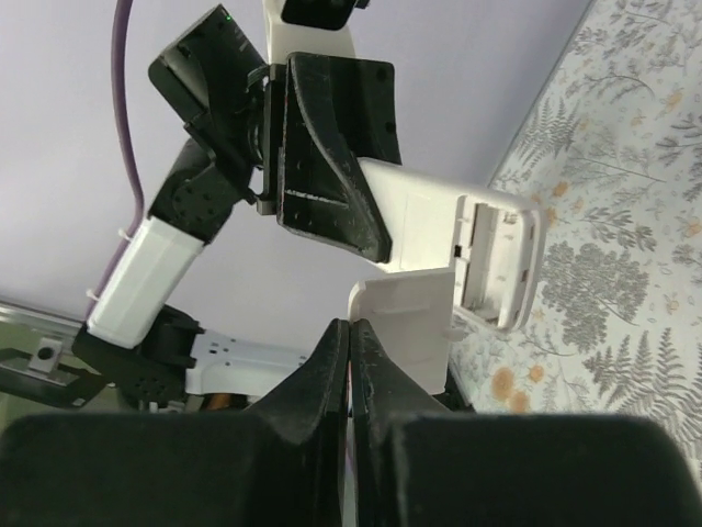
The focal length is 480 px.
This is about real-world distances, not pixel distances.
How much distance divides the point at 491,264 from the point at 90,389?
835mm

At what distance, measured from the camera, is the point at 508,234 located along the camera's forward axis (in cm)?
17.9

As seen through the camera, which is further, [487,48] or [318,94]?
[487,48]

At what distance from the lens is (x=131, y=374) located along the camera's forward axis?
1.649 ft

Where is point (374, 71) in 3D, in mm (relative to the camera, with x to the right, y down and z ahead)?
(14, -114, 283)

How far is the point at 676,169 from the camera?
420 millimetres

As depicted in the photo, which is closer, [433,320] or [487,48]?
[433,320]

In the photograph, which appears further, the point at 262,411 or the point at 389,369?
the point at 389,369

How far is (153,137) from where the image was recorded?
2.386ft

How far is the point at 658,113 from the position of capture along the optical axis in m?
0.458

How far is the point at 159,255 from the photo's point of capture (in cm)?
41.8

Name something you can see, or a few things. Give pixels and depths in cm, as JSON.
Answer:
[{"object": "small white cover plate", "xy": [400, 317], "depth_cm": 14.8}]

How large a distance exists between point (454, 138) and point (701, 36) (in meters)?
0.377

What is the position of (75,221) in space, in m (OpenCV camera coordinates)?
(-0.450, -0.069, 0.772)

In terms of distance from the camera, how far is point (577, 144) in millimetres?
558

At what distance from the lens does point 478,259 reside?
191 mm

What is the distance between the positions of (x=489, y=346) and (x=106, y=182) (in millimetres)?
625

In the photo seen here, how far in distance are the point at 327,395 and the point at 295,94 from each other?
21.0 centimetres
